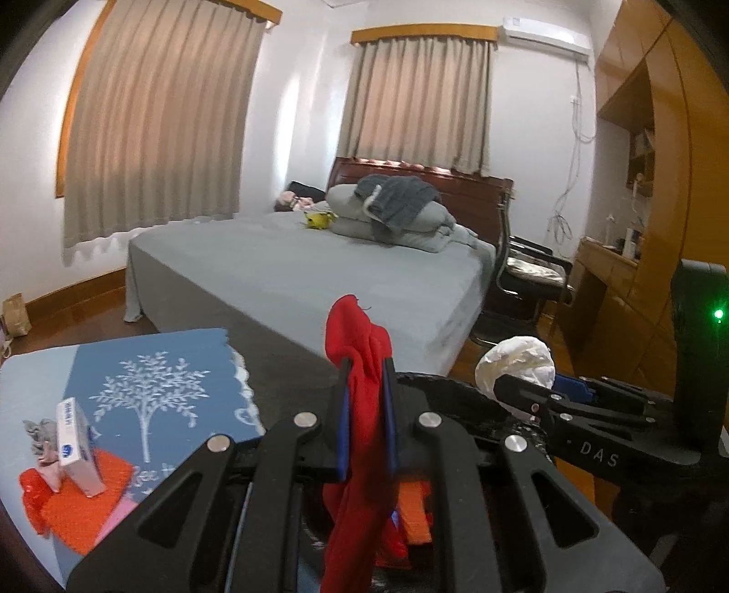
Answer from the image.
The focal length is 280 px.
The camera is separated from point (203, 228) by one hundred forty-five centimetres.
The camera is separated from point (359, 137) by two hundred fifty-one centimetres.
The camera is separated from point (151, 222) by one hundred sixty-one centimetres.
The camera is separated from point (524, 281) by one hundred forty-one centimetres.
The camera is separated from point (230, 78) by one hundred sixty-four centimetres.
